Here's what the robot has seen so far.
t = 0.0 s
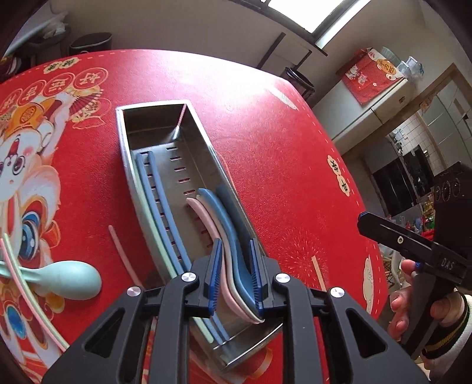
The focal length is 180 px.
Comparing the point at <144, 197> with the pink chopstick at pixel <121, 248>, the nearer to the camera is the pink chopstick at pixel <121, 248>.
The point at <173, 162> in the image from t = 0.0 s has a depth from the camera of 8.2 in.
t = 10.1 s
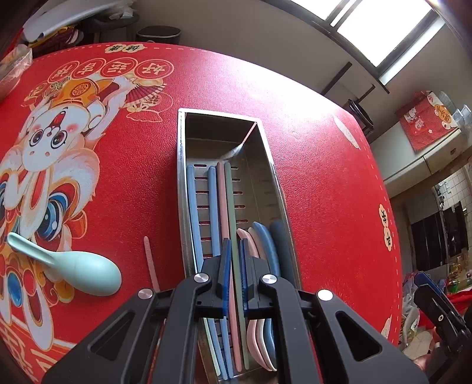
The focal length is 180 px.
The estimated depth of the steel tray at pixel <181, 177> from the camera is 5.4 in.
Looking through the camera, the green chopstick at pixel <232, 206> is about 7.2 in away.
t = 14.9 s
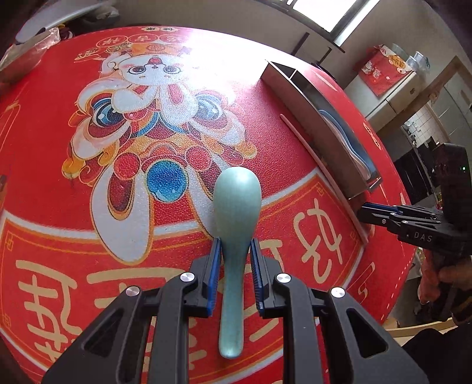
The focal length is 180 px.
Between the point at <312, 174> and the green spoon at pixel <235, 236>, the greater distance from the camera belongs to the point at <312, 174>.
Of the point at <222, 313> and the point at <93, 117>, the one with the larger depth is the point at <93, 117>.
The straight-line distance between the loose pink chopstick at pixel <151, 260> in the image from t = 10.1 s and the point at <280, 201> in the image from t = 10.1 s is 5.0 in.
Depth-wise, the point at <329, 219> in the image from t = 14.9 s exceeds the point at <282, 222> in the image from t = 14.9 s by 1.1 in.
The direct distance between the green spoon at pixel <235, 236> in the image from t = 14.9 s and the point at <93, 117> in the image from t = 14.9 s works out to 7.3 in.
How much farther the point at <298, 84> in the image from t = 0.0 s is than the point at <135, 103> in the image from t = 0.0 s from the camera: 30.1 in.
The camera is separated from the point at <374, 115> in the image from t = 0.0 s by 45.2 in.
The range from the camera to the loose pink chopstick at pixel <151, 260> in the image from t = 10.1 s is 5.4 in.
